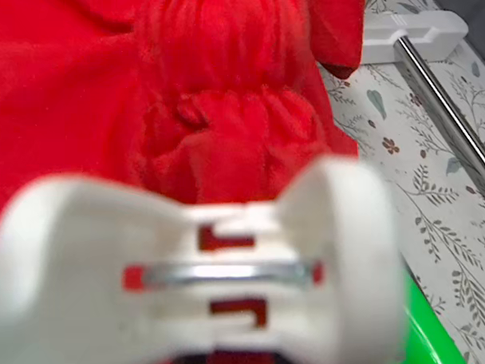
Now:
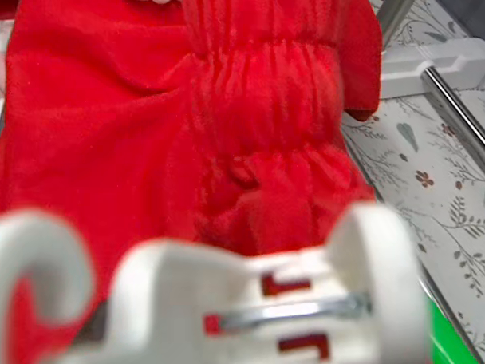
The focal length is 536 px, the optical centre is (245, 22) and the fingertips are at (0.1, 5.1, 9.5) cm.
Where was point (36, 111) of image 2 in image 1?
out of view
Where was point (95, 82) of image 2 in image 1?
[60, 14]
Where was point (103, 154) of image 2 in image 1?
[65, 93]
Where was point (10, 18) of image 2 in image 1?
out of view
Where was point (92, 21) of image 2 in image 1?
out of view
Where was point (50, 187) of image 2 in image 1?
[5, 125]
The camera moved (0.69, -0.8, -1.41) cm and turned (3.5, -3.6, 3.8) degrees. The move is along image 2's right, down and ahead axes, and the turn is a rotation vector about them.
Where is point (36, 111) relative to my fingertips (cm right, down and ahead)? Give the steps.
In image 1: out of view, so can't triangulate
Depth: about 16.4 cm
Right of the camera: about -6.4 cm
Down from the camera: about 2.5 cm
From the fingertips = (right, down, depth) - fingertips = (-6.4, 2.5, 16.4) - (0.1, 5.1, 9.5) = (-6.5, -2.6, 6.9) cm
Between the fingers? no
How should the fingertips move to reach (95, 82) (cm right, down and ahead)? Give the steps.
In image 1: (60, 14)
Lens distortion: small, but non-square pixels can throw off triangulation
Depth: about 17.4 cm
Right of the camera: about -4.9 cm
Down from the camera: about 1.8 cm
From the fingertips = (right, down, depth) - fingertips = (-4.9, 1.8, 17.4) - (0.1, 5.1, 9.5) = (-5.0, -3.3, 7.9) cm
Between the fingers? no
